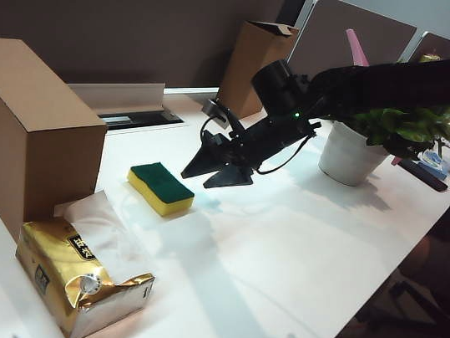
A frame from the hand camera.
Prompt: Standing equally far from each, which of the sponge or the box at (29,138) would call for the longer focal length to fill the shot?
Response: The sponge.

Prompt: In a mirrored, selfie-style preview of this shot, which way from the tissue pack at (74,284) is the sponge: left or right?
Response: Left.

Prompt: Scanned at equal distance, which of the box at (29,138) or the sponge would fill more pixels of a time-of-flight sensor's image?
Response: The box.

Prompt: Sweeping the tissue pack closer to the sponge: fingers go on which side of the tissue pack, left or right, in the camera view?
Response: Left.

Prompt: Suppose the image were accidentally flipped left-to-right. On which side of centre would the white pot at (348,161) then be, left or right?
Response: Left.

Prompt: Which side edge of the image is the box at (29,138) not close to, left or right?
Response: Right.

